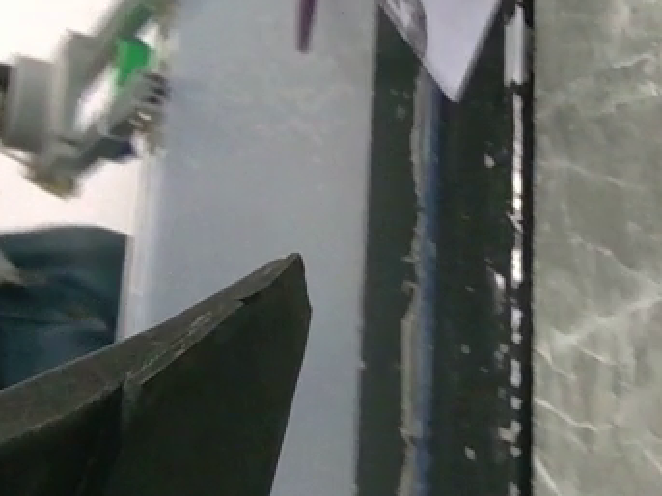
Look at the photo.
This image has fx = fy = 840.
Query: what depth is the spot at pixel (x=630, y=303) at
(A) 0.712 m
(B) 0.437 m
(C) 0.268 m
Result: C
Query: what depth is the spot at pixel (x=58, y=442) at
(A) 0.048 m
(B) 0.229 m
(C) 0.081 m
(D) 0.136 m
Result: C
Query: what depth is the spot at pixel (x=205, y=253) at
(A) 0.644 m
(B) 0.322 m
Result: A
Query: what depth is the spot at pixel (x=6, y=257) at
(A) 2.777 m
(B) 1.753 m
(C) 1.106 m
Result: C
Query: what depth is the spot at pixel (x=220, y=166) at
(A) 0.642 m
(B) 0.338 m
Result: A
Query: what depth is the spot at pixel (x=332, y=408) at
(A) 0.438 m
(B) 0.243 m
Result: A
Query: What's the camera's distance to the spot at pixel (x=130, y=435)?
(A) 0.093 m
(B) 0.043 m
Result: A
